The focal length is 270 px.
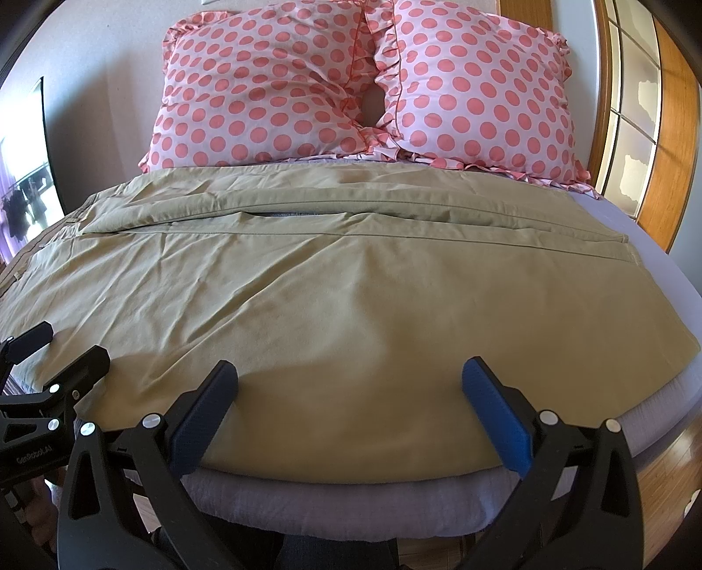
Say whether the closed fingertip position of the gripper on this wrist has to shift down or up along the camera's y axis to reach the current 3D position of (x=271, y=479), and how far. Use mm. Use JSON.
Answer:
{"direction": "down", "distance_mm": 37}

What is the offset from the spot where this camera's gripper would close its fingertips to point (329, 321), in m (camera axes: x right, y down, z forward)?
(-0.011, -0.018, 0.009)

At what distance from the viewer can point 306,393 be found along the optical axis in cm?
10.7

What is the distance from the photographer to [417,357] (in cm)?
12.0

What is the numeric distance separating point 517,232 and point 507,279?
0.079 meters

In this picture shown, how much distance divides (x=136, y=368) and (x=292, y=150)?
0.383 metres

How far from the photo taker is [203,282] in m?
0.166

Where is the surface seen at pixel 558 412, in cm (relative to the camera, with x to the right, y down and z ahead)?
(9.9, 6.0, 8.8)

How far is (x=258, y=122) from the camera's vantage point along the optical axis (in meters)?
0.363

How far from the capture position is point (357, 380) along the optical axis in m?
0.112

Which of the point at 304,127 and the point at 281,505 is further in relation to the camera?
the point at 304,127

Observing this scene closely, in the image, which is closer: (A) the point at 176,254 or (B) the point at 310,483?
(B) the point at 310,483

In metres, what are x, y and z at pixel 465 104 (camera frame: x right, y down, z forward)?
(0.178, -0.279, 0.319)

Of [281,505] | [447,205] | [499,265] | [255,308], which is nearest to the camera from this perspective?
[281,505]

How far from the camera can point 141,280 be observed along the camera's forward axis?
169 mm

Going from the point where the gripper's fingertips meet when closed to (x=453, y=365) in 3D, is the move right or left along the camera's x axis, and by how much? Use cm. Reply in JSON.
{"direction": "right", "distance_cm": 4.7}

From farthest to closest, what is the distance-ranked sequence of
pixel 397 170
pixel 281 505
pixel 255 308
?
pixel 397 170, pixel 255 308, pixel 281 505

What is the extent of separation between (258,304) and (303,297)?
0.027 meters

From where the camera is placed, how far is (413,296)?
0.151 metres

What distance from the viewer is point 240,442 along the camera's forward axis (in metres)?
0.088

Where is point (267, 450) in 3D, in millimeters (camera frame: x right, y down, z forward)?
(-32, 64, 87)

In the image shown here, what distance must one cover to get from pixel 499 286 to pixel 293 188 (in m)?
0.198

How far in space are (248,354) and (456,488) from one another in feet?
0.363

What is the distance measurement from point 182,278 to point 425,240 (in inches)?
7.25

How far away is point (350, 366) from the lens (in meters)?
0.117

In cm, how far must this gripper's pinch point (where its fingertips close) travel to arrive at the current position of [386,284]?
5.2

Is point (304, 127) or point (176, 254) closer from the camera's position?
point (176, 254)
